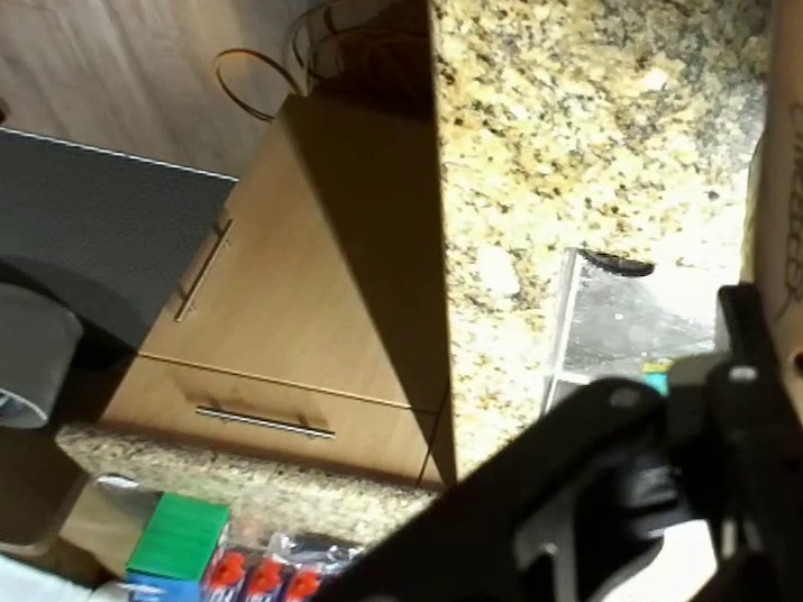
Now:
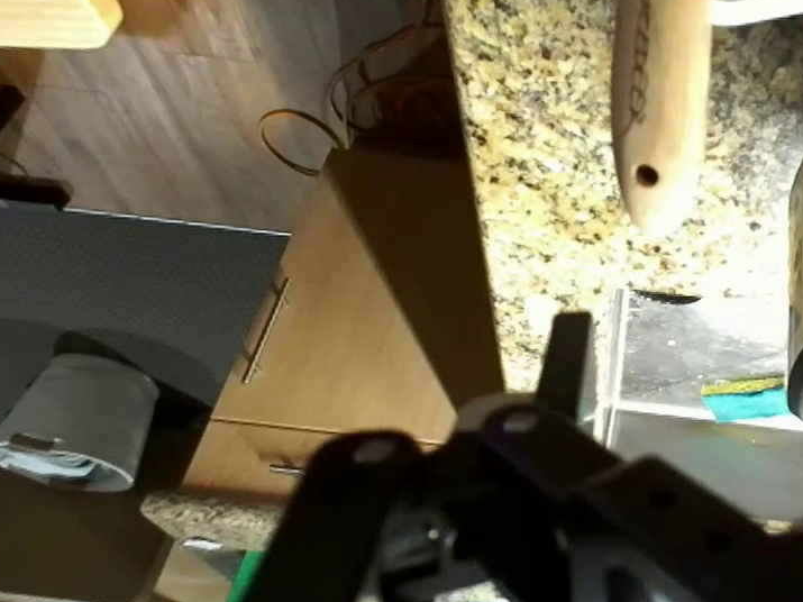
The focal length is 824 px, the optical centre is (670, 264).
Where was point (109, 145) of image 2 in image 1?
[53, 66]
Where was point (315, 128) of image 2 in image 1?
[273, 72]
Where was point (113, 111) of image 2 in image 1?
[61, 32]
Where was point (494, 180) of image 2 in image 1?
[459, 122]
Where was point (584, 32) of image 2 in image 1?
out of view
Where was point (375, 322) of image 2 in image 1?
[319, 273]
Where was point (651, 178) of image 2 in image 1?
moved
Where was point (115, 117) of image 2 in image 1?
[62, 38]
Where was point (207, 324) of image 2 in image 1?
[140, 263]
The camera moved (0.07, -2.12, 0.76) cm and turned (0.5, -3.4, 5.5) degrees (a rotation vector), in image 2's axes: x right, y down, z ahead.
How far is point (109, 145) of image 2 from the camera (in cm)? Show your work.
In image 1: (53, 66)
Lens distortion: small
Without the rotation = (53, 66) rotated by (-0.5, 3.4, -5.5) degrees = (112, 137)
Disparity in y = 137 − 145 = -8 px, too small to triangulate
Depth by eye ≈ 189.6 cm
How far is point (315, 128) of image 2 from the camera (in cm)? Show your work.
In image 1: (273, 72)
Lens distortion: small
Without the rotation = (273, 72) rotated by (-0.5, 3.4, -5.5) degrees = (317, 120)
Disparity in y = 120 − 128 = -8 px, too small to triangulate
Depth by eye ≈ 178.7 cm
